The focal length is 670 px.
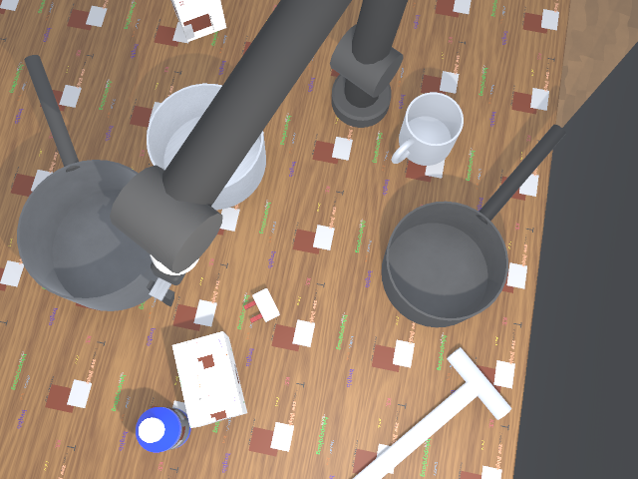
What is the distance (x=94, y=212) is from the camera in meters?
1.03

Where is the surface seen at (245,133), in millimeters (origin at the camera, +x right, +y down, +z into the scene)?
(-68, -99, 622)

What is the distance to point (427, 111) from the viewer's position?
1.06m

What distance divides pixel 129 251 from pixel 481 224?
0.53 meters

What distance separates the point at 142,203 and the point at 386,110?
549 millimetres

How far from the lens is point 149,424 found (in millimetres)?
835

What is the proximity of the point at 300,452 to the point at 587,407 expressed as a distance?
0.53 m

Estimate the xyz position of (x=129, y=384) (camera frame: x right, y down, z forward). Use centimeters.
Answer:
(-27.7, 21.1, 96.9)

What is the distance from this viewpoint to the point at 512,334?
0.99 meters

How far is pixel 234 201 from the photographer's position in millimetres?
1020

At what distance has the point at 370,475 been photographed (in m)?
0.92

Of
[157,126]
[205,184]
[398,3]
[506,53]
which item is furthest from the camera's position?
[506,53]

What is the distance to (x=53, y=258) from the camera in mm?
1011

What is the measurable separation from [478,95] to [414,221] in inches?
10.18

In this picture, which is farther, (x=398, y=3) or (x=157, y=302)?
(x=157, y=302)

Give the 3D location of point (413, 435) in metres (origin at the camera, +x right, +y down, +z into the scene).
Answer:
(0.132, 0.274, 0.931)

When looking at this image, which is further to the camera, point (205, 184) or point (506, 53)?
point (506, 53)

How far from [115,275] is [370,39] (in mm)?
509

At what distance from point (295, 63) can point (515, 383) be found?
60.1cm

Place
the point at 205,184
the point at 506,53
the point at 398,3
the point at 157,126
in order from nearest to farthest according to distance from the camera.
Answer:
the point at 205,184, the point at 398,3, the point at 157,126, the point at 506,53

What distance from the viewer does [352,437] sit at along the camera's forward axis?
953 mm

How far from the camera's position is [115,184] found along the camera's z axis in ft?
3.34
